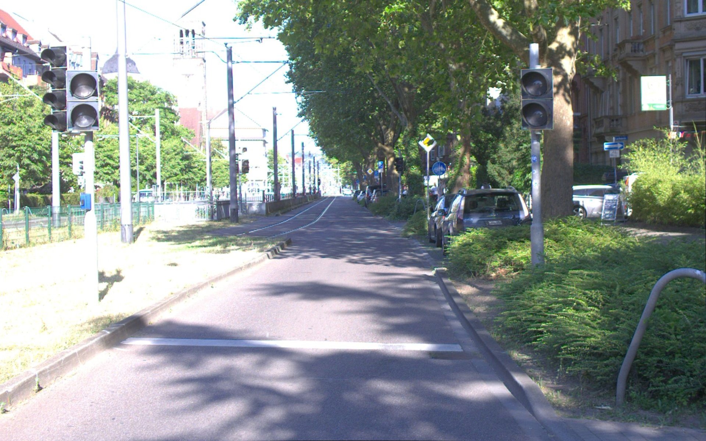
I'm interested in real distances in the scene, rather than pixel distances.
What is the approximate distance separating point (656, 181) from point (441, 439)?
3244 cm

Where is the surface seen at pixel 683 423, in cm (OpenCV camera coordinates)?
(218, 136, 826)

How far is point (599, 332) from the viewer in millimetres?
9331

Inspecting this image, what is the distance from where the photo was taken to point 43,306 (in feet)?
49.0

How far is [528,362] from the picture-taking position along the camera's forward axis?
10472 mm

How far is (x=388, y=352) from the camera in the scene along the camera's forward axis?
11.8 m

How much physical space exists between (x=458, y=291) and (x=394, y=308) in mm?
2304

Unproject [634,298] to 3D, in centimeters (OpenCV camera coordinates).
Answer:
(225, 65, 1002)

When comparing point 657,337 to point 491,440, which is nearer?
point 491,440

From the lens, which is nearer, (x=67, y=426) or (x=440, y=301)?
(x=67, y=426)

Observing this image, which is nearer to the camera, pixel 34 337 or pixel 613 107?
pixel 34 337

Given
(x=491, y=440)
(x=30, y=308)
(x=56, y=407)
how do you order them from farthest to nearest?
(x=30, y=308) > (x=56, y=407) > (x=491, y=440)

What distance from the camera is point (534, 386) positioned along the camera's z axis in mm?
9297

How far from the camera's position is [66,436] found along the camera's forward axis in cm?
771

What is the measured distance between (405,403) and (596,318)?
1.69m

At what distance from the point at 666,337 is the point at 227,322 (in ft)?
19.5

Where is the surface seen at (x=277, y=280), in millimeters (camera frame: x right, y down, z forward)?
(-1125, 975, 19258)

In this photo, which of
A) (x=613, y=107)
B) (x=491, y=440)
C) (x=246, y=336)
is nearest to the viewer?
(x=491, y=440)

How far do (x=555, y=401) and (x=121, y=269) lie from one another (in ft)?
45.0

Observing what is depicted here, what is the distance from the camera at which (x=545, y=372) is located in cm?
1040

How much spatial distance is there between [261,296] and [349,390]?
701 cm

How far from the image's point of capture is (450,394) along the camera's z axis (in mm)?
9424

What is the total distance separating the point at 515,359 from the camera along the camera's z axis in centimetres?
1066
